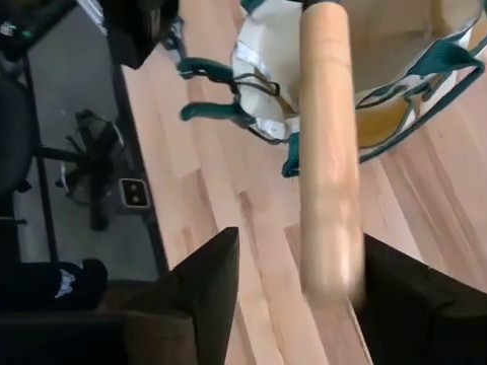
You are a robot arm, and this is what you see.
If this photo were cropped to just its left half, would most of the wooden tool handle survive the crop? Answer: no
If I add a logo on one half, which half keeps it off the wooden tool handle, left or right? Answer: left
